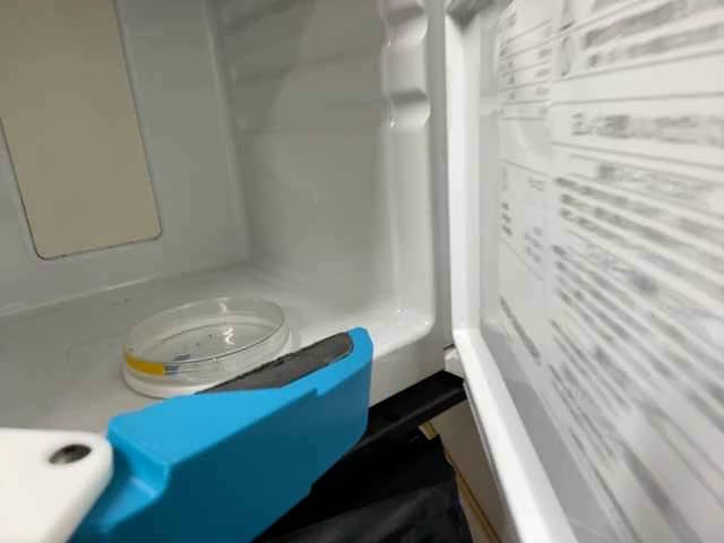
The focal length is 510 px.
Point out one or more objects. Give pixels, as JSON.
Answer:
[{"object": "clear petri dish", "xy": [216, 345]}]

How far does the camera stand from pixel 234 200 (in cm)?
44.2

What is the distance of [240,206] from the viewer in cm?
44.6
